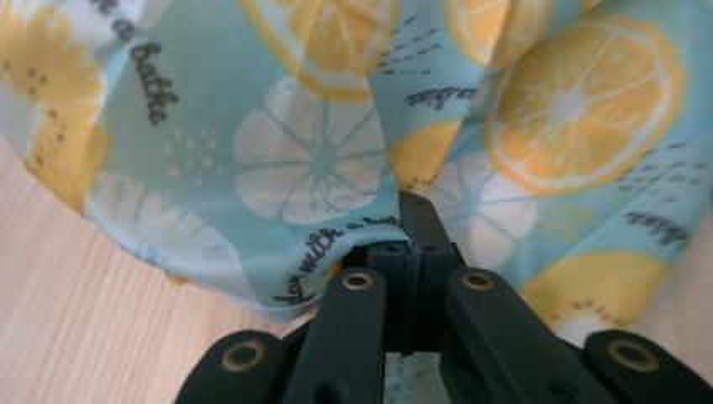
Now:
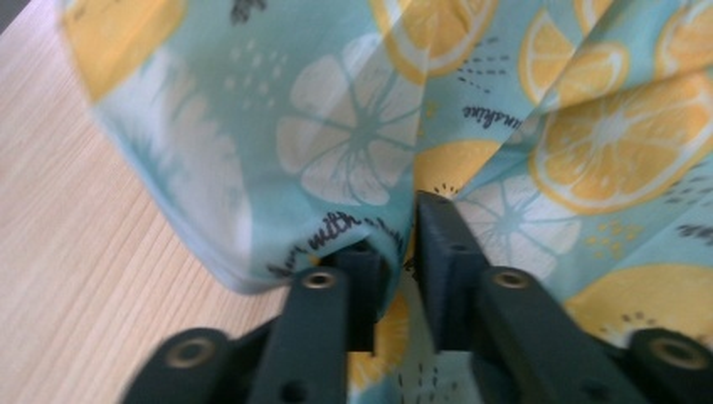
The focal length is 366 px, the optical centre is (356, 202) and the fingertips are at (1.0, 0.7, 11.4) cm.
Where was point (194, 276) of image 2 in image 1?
[154, 307]
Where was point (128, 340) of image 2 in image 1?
[103, 379]
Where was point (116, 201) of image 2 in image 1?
[76, 246]
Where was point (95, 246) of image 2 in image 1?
[61, 294]
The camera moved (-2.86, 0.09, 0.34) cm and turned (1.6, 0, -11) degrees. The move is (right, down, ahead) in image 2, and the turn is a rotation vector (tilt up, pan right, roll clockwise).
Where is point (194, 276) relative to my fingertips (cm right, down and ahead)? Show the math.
Same point in image 1: (154, 307)
Lens distortion: small
Corrected for the turn = (154, 307) rotated by (-1.6, 0, 11) degrees = (135, 277)
Shift in x = 135 − 194 = -59 px
Pixels from centre = 135 − 356 = -221 px
Depth = (focal length × move right − pixels from centre × move ahead) / shift = (366 × (-2.86) − (-221) × 0.34) / (-59) = (-1046.76 − (-75.14)) / (-59) = -971.62 / (-59) = 16.5 cm
Right of the camera = (x − centre x) × depth / focal length = (194 − 356) × 16.5 / 366 = -7.3 cm
Down from the camera = (y − centre y) × depth / focal length = (276 − 202) × 16.5 / 366 = 3.3 cm
Offset = (right, down, depth) − fingertips = (-7.3, 3.3, 16.5) − (1.0, 0.7, 11.4) = (-8.3, 2.6, 5.1) cm
Between the fingers? no
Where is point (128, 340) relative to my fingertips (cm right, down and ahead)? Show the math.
Same point in image 1: (103, 379)
Lens distortion: small
Corrected for the turn = (103, 379) rotated by (-1.6, 0, 11) degrees = (69, 339)
Shift in x = 69 − 128 = -59 px
Pixels from centre = 69 − 356 = -287 px
Depth = (focal length × move right − pixels from centre × move ahead) / shift = (366 × (-2.86) − (-287) × 0.34) / (-59) = (-1046.76 − (-97.58)) / (-59) = -949.18 / (-59) = 16.1 cm
Right of the camera = (x − centre x) × depth / focal length = (128 − 356) × 16.1 / 366 = -10.0 cm
Down from the camera = (y − centre y) × depth / focal length = (340 − 202) × 16.1 / 366 = 6.1 cm
Offset = (right, down, depth) − fingertips = (-10.0, 6.1, 16.1) − (1.0, 0.7, 11.4) = (-11.0, 5.4, 4.7) cm
Between the fingers? no
